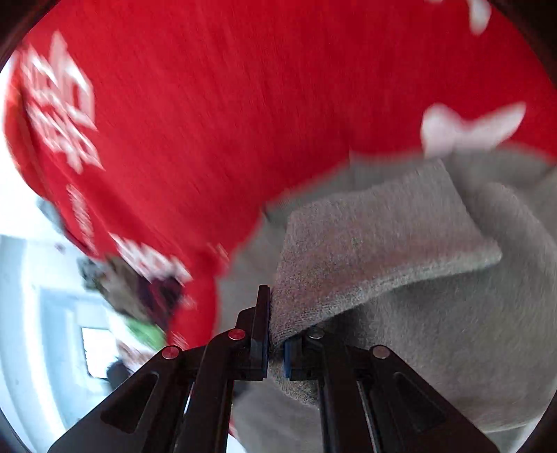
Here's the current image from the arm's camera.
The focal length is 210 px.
In three-dimensional space, how far apart are the point at (x=292, y=355) and the point at (x=414, y=108)?
=> approx 7.7 in
Which one is farther, camera-wise: the point at (x=178, y=328) or the point at (x=337, y=88)?
=> The farther one is the point at (x=178, y=328).
Compute the depth of the point at (x=292, y=355) in camera coordinates.
=> About 2.8 in.
When you look at this photo, can you tell me which of the two, the point at (x=155, y=214) or the point at (x=150, y=251), is positioned farther away from the camera that took it?
=> It would be the point at (x=150, y=251).
In this picture, how far from the camera is the point at (x=251, y=189)?
=> I'd estimate 9.5 in.
